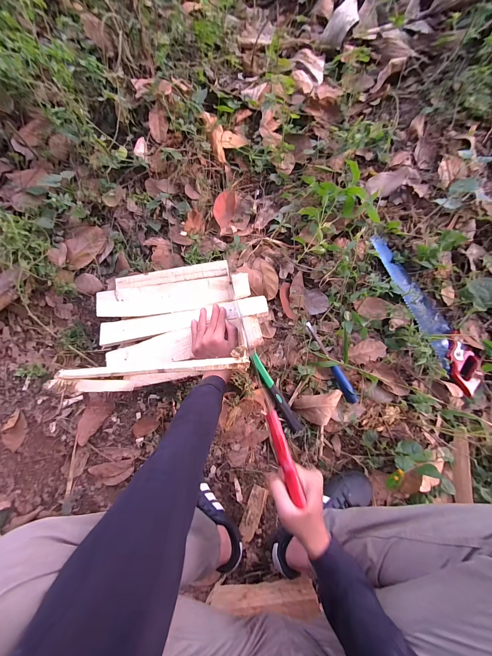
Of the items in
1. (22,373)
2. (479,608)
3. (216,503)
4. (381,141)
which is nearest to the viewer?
(479,608)

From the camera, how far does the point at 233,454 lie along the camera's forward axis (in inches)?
25.26

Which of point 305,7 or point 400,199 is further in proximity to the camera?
point 305,7

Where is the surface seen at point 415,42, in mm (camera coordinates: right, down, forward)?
(563, -949, 873)

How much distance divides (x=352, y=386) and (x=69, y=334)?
0.723 meters

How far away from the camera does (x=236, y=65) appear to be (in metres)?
0.772

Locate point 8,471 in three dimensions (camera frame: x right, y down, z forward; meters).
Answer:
(-0.572, 0.346, 0.631)

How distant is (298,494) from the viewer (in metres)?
0.376

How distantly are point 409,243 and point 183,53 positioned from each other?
849 millimetres

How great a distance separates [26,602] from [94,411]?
1.586 ft

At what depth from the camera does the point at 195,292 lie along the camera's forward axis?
606mm

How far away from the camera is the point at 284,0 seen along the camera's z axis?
0.944 meters

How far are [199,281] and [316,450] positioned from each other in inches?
19.34

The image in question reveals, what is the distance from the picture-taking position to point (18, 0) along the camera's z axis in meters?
0.671

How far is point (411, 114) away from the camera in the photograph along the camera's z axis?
2.614 ft

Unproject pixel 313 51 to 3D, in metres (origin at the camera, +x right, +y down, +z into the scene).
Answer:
(0.221, -0.912, 0.865)

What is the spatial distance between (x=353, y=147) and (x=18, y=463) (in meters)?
1.188

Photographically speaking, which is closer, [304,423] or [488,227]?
[304,423]

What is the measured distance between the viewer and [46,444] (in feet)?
2.108

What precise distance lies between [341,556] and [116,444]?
21.07 inches

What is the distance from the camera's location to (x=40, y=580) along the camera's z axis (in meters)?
0.218

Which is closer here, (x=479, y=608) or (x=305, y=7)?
(x=479, y=608)

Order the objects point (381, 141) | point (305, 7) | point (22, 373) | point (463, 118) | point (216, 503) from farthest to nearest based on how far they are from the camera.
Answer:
point (305, 7)
point (463, 118)
point (381, 141)
point (22, 373)
point (216, 503)
